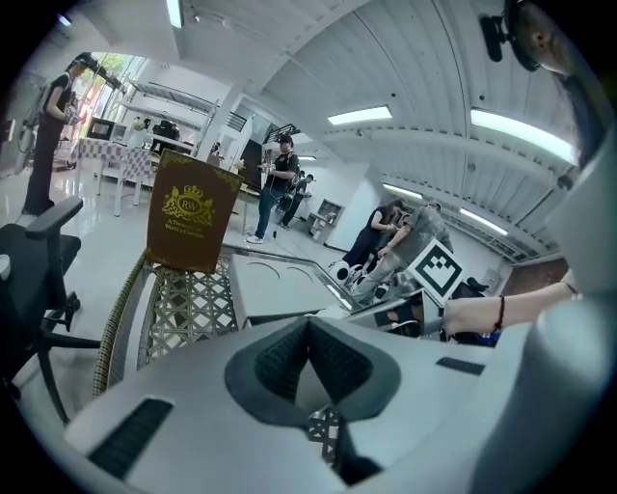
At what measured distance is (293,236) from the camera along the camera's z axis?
361.2 centimetres

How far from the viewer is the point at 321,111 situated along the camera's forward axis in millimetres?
2394

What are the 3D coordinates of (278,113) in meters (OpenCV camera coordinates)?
(-0.662, -3.066, 2.613)

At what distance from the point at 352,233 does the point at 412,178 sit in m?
2.37

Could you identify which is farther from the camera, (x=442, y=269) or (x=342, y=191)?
(x=342, y=191)

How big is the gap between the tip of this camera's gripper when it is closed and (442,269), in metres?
0.16

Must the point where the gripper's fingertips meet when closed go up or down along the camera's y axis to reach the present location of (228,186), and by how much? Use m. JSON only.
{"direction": "up", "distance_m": 0.163}

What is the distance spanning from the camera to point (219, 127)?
2.17 metres

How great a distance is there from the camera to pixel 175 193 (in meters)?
0.20

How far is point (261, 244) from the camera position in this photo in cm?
228.5

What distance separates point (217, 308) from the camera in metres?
0.24

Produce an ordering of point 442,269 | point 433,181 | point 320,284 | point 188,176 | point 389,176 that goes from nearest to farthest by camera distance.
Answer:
point 442,269 → point 188,176 → point 320,284 → point 433,181 → point 389,176

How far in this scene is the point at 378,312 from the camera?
0.534ft

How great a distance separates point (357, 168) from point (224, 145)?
6.71 meters

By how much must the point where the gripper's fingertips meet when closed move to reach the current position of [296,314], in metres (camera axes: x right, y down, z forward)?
(-0.028, 0.076, 0.153)

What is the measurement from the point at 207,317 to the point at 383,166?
181.56 inches

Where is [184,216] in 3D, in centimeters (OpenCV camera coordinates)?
(-22.7, -5.6, 22.0)

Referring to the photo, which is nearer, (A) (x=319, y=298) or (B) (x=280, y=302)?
(B) (x=280, y=302)

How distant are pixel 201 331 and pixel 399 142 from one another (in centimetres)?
357.1

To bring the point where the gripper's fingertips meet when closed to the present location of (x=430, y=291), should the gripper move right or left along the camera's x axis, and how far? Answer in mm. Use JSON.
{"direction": "right", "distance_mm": 135}

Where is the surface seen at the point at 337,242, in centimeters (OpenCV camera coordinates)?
(95.2, -12.3, 441.3)

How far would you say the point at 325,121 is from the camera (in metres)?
2.71

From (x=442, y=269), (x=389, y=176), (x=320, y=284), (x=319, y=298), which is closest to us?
(x=442, y=269)

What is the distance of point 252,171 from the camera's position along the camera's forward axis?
5635 mm

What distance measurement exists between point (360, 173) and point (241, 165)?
3.30m

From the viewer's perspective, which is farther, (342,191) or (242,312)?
(342,191)

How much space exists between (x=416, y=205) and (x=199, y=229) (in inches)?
224.10
